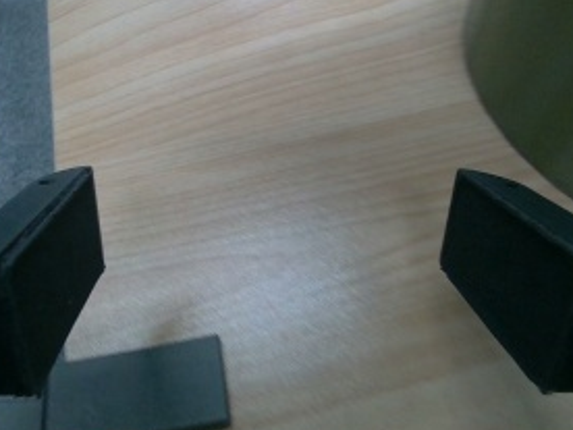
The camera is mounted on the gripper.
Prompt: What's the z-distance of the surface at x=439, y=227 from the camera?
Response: approximately 13 centimeters

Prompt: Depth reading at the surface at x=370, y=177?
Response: approximately 14 centimeters

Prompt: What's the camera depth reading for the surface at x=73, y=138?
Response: approximately 15 centimeters

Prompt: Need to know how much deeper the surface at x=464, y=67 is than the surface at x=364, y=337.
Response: approximately 4 centimeters

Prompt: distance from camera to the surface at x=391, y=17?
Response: approximately 18 centimeters

